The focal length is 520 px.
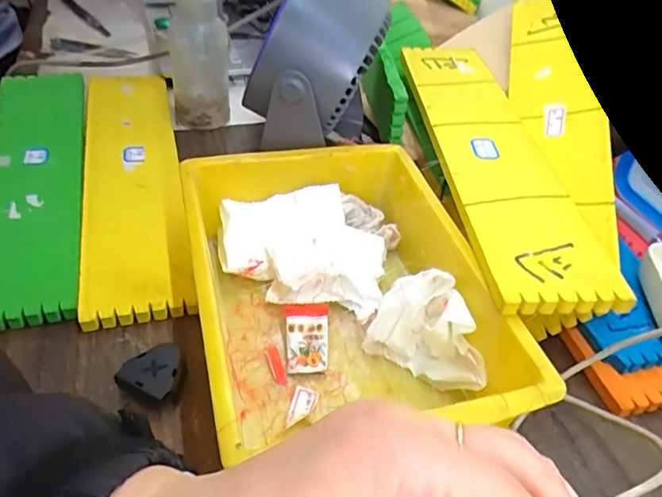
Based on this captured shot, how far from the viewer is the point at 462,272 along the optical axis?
1.138 feet

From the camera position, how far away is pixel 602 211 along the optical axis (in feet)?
1.279

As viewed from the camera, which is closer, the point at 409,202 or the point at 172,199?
the point at 409,202

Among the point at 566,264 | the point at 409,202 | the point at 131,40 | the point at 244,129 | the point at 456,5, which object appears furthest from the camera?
the point at 456,5

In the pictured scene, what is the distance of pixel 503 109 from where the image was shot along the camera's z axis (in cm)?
47.7

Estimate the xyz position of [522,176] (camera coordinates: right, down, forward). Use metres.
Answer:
(0.146, -0.055, 0.400)

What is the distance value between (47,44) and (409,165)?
1.856 feet

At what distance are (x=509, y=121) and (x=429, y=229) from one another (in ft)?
0.487

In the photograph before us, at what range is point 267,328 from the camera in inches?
14.53

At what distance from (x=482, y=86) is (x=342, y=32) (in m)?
0.144

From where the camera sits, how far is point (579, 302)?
1.006 ft

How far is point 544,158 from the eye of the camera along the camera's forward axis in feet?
1.372

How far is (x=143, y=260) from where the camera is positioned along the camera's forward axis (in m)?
0.397

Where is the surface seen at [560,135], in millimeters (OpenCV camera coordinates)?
(197, -97, 451)

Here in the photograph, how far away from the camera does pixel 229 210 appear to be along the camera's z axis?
41.0 cm

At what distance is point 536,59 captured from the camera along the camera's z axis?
1.673 feet

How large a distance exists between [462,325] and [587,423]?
0.111 m

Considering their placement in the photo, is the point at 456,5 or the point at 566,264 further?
the point at 456,5

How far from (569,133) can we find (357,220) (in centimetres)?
19.7

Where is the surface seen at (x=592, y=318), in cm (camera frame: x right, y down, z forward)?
(18.8, 5.0, 37.7)

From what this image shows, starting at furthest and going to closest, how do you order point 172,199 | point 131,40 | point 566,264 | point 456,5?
point 456,5 → point 131,40 → point 172,199 → point 566,264

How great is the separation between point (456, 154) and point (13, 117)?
0.470 metres

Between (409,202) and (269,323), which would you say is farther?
(409,202)
